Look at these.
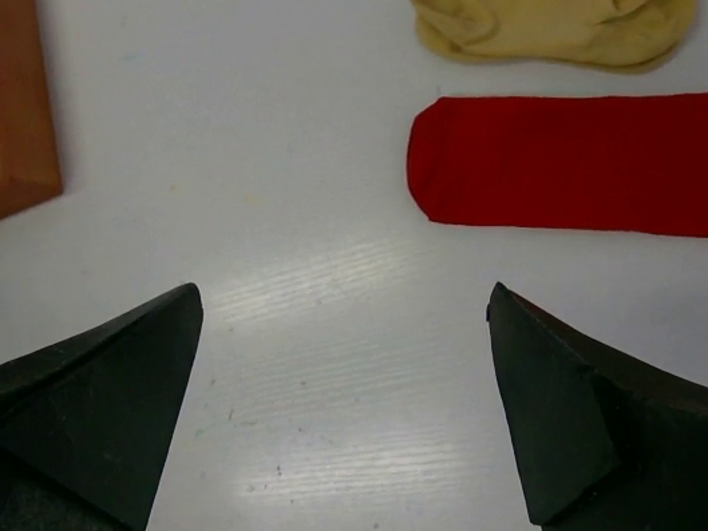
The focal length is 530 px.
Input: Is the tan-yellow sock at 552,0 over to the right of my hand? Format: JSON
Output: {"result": true}
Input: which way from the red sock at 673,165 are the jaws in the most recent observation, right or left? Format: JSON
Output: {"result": "left"}
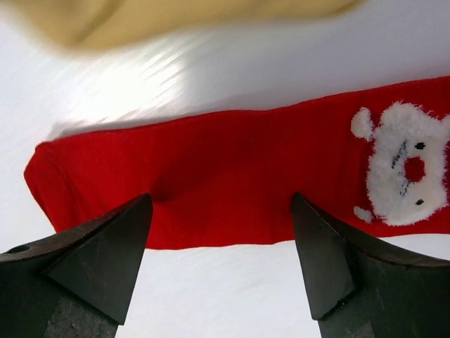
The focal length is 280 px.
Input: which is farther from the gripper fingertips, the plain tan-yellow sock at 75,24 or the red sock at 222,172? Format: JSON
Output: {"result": "plain tan-yellow sock"}
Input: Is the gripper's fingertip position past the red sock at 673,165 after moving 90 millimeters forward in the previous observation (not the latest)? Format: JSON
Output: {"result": false}
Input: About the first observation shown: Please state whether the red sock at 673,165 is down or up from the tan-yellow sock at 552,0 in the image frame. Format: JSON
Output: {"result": "down"}
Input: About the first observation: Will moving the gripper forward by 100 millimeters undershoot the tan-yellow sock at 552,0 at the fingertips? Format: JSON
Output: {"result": true}
